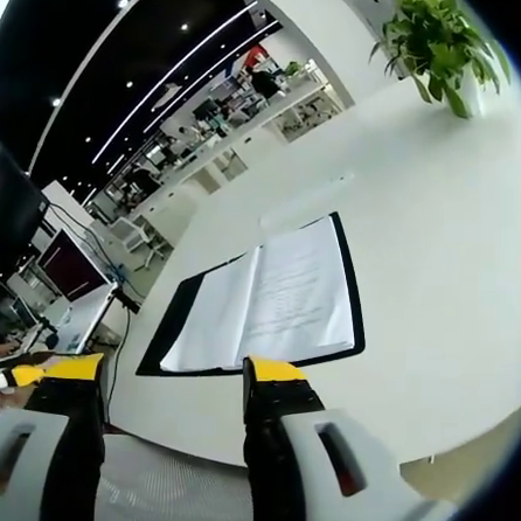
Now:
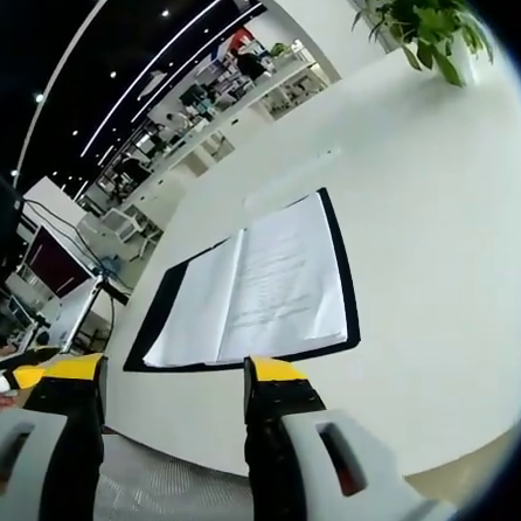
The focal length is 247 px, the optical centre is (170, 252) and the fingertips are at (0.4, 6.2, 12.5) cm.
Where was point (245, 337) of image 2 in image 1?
[262, 344]
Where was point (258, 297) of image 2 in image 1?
[275, 309]
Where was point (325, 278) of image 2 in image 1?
[336, 293]
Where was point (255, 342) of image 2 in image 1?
[272, 350]
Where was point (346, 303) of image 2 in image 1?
[353, 314]
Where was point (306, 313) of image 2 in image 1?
[319, 323]
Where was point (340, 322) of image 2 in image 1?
[348, 332]
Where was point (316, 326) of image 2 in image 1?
[327, 335]
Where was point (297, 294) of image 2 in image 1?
[311, 307]
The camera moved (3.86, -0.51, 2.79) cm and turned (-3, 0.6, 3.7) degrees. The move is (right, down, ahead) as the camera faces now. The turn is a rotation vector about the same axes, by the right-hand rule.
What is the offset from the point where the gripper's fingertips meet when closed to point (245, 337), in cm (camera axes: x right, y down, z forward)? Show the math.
Same point in image 1: (262, 344)
Lens distortion: too large to triangulate
Estimated depth ≈ 31.4 cm
Right of the camera ≈ 10.3 cm
Down from the camera ≈ 11.5 cm
Offset = (right, down, depth) - fingertips = (10.3, 11.5, 31.4) - (0.4, 6.2, 12.5) = (9.9, 5.3, 18.9) cm
Would closing now pinch that exact spot? no
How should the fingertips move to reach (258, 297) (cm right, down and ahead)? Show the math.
Same point in image 1: (275, 309)
Lens distortion: too large to triangulate
Estimated depth ≈ 34.8 cm
Right of the camera ≈ 13.2 cm
Down from the camera ≈ 6.6 cm
Offset = (right, down, depth) - fingertips = (13.2, 6.6, 34.8) - (0.4, 6.2, 12.5) = (12.8, 0.4, 22.3) cm
Would closing now pinch that exact spot? no
